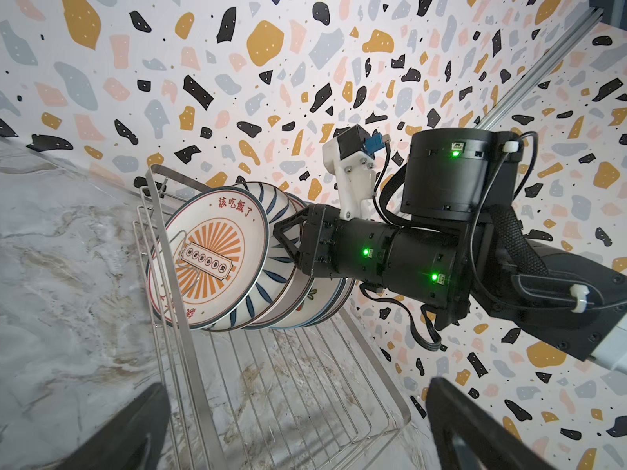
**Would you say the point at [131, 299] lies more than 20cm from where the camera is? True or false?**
True

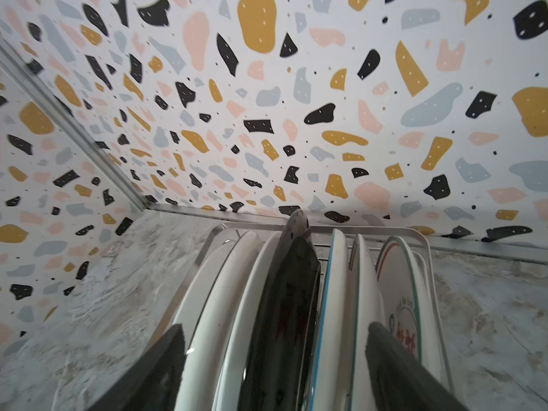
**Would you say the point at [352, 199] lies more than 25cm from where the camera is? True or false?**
True

